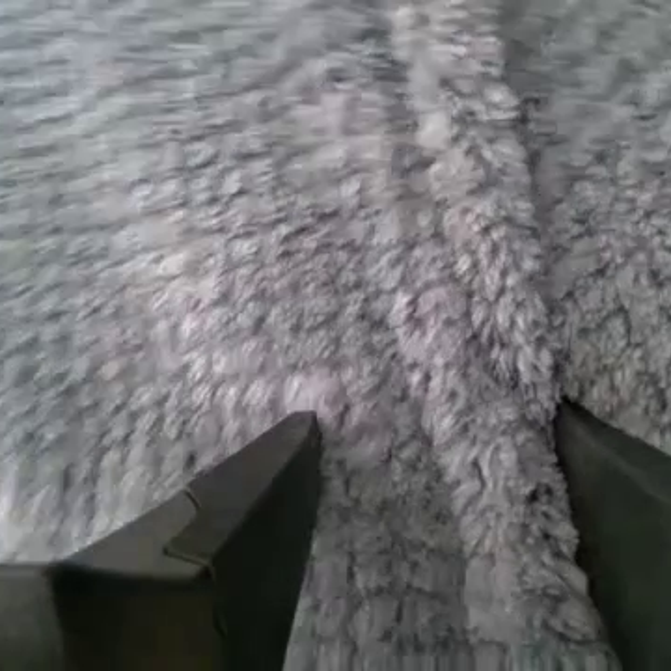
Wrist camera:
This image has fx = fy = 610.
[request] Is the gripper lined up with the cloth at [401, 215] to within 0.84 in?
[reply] No.
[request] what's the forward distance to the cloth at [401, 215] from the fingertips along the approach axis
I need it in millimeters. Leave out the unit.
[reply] 15
